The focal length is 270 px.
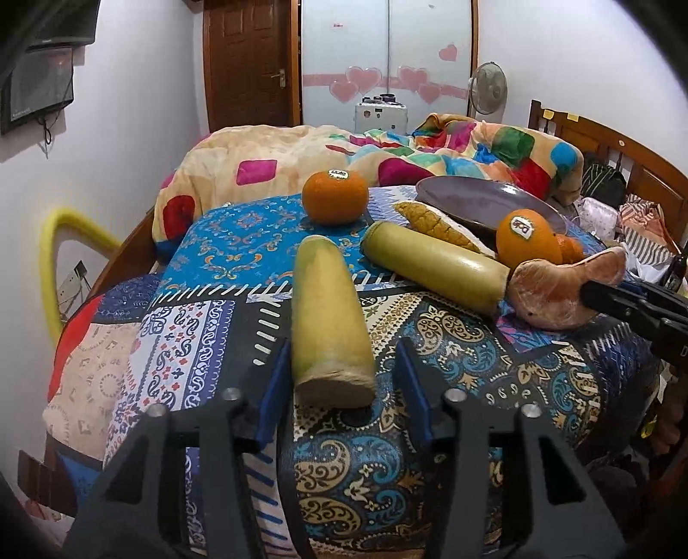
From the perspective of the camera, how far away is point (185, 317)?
15.7 centimetres

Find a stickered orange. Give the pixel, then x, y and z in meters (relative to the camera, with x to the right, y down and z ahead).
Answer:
(335,198), at (-0.009, -0.072, 0.234)

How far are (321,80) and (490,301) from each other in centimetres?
213.4

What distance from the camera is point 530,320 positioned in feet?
0.449

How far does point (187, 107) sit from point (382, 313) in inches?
104.51

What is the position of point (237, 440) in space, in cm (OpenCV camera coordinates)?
(-3.1, 4.7, 6.0)

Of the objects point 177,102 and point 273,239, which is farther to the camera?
point 177,102

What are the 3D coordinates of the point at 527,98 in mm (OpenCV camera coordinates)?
(1262, -1231, 1174)

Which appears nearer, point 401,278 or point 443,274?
point 443,274

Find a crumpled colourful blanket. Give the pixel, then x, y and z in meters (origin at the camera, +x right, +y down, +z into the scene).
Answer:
[473,146], at (0.452, -0.460, 0.772)

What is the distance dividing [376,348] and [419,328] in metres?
0.028

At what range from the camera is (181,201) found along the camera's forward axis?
20.59 inches

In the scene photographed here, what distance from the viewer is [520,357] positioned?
4.79 inches

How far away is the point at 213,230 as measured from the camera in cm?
26.4

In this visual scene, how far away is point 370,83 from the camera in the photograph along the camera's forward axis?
5.450ft

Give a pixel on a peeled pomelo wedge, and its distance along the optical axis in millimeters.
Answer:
(553, 292), 130 millimeters

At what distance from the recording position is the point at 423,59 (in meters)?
1.525

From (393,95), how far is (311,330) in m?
2.026

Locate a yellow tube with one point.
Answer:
[51,241]

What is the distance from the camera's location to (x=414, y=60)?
1538mm

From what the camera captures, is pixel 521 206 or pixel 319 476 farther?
pixel 521 206
